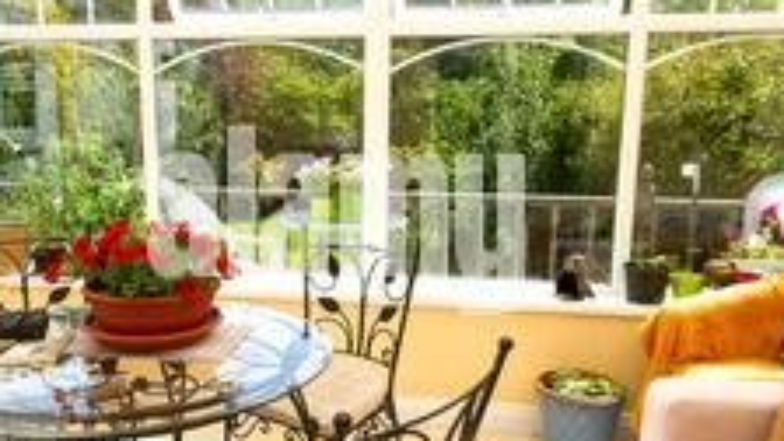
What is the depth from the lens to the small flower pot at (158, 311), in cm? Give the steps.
Edge pixels: (88, 313), (216, 313)
True span across the view ≈ 31.9 cm
Span in pixels = 216 - 88 = 128 px
Focal length ≈ 780 px
Depth = focal length · true span / span in pixels = 780 · 31.9 / 128 = 194.4 cm
